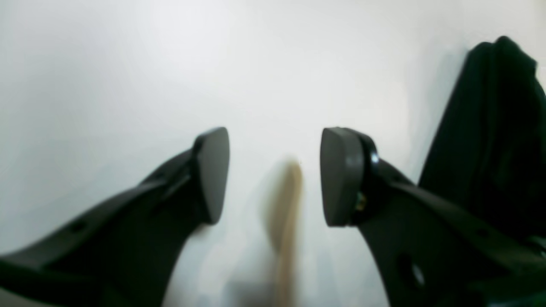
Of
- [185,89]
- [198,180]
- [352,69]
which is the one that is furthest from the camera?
[352,69]

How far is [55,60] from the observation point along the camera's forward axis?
88 mm

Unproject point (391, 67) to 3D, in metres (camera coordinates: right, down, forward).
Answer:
(0.080, -0.062, 0.162)

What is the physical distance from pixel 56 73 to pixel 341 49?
0.463ft

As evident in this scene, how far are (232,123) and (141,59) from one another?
0.156ft

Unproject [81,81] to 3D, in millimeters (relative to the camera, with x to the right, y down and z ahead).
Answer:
(-79, -30, 92)

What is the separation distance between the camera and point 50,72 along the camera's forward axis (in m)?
0.088

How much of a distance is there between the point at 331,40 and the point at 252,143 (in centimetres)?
8.0

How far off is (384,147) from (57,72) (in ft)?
0.586

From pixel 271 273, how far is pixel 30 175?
0.384 feet

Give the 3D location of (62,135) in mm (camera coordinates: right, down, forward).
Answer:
(-85, -8, 90)

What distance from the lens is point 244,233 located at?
12.3 centimetres

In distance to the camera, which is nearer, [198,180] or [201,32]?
[198,180]

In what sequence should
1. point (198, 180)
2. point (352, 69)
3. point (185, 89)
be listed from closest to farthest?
point (198, 180), point (185, 89), point (352, 69)

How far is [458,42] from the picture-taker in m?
0.193

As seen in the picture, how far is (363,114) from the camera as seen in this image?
15.3 cm

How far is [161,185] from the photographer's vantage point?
0.229ft

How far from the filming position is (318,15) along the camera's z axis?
135mm

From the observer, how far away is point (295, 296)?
0.137 meters

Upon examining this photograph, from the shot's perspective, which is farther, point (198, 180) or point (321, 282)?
point (321, 282)

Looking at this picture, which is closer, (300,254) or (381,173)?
(381,173)

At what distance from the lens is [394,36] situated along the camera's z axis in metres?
0.162
